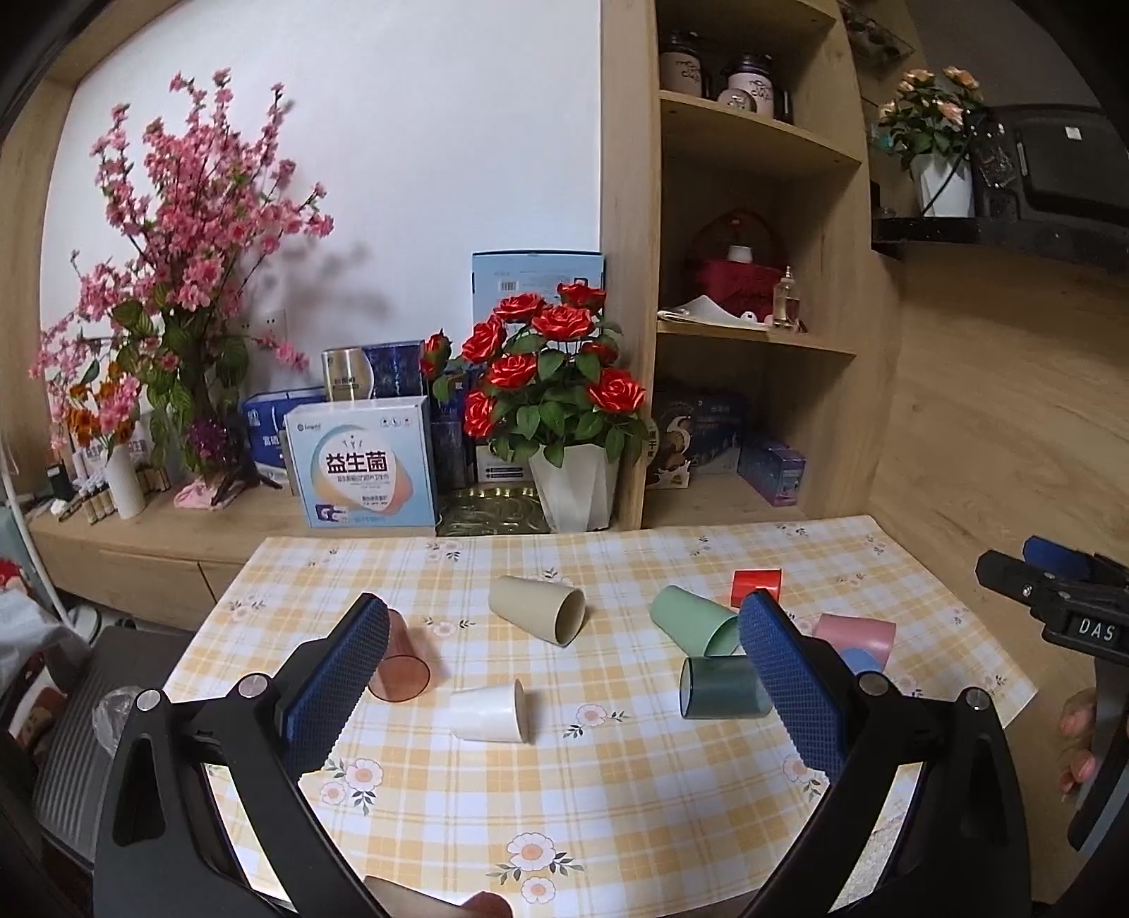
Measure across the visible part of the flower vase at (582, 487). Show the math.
Real size: about 13.0 cm
Endpoints: (538, 491), (614, 485)
Apparent size = sqrt((614 - 538)^2 + (491 - 485)^2) = 76 px
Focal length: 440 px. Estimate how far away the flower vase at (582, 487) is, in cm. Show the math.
Depth = focal length * real size / apparent size = 440 * 13.0 / 76 = 75.3 cm
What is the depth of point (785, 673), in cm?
8.1
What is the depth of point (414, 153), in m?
0.747
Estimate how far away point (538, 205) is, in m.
0.828
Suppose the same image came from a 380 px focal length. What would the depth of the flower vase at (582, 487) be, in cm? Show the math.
Depth = focal length * real size / apparent size = 380 * 13.0 / 76 = 65.0 cm
